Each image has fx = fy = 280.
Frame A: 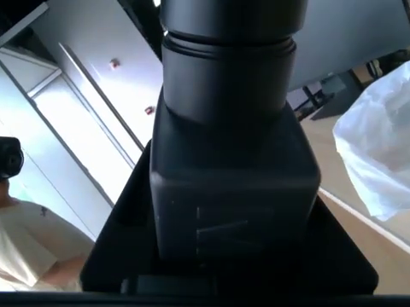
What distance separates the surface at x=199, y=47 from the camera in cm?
6.1 centimeters.
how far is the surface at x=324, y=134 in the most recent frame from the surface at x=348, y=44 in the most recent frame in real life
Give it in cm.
28.3 centimeters.
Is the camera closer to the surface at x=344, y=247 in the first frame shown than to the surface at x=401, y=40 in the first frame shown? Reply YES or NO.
YES.
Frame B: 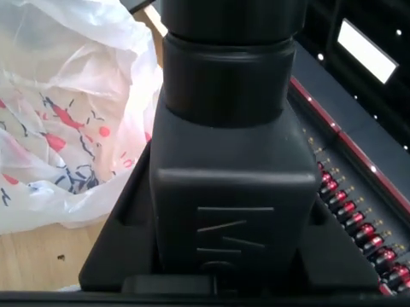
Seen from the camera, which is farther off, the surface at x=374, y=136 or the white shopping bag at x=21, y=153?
The surface at x=374, y=136.
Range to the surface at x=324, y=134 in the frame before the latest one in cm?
80.0 centimeters.
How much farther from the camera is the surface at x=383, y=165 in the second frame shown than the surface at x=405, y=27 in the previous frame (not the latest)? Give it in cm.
116.1 centimeters.
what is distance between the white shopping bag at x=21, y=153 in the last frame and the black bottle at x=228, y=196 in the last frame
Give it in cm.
20.6 centimeters.
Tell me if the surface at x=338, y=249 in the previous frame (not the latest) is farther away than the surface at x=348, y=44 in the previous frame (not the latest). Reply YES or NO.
NO.
